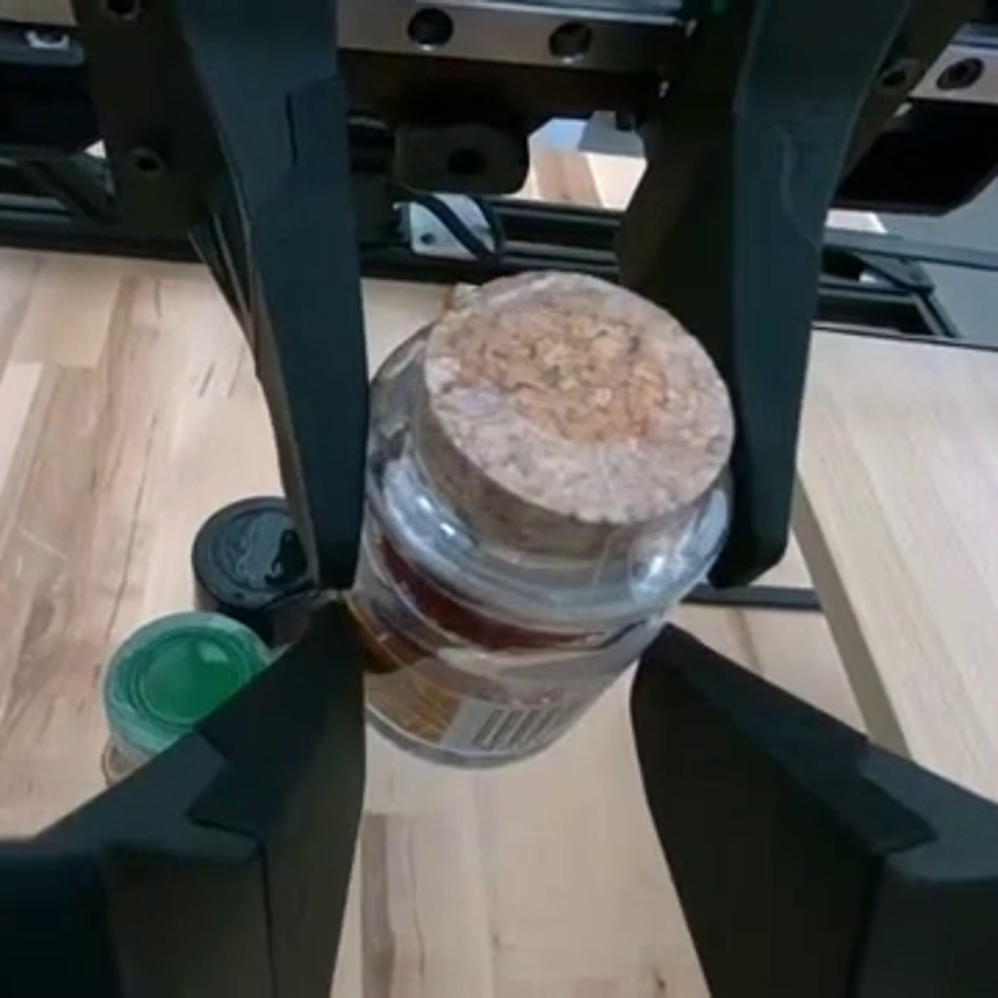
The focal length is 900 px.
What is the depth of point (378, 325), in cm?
51.4
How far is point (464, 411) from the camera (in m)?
0.081
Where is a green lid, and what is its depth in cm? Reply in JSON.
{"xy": [189, 655], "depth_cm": 24.3}
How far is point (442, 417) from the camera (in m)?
0.080
